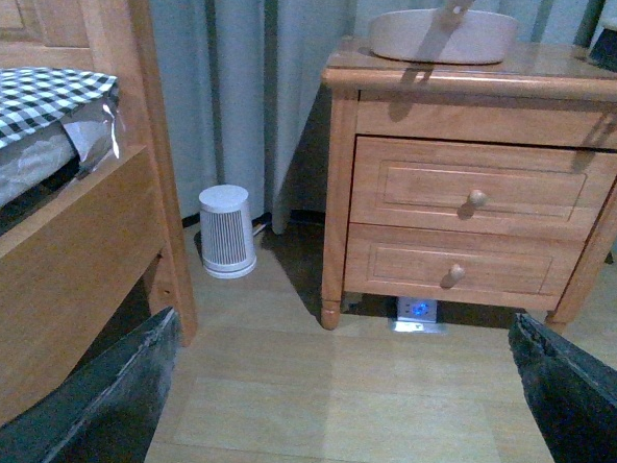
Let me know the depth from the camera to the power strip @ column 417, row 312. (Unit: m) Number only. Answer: 0.851
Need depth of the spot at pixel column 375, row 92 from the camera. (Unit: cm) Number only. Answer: 58.5
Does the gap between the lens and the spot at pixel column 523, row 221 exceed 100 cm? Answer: No.
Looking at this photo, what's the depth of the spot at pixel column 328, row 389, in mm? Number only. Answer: 705
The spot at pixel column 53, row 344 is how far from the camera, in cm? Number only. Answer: 38.4
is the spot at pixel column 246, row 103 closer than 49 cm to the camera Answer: No.
